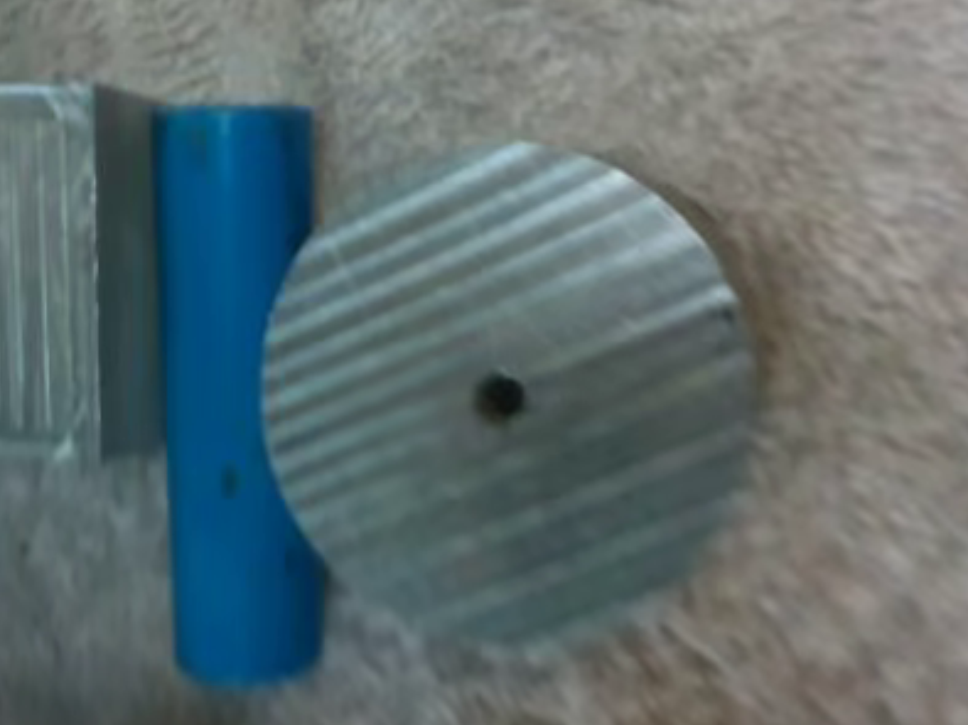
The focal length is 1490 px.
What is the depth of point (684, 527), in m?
0.143
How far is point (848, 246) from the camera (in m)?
0.161
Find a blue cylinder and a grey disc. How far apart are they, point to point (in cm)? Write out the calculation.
Blue cylinder: pixel (234, 165), depth: about 16.0 cm
Grey disc: pixel (512, 374), depth: about 14.5 cm
Gap in the image plane: about 3.7 cm
Depth gap = 16.0 - 14.5 = 1.5 cm
Straight-line distance = sqrt(gap in the image plane^2 + depth gap^2) = sqrt(3.7^2 + 1.5^2) = 4.0 cm
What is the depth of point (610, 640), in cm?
17.5
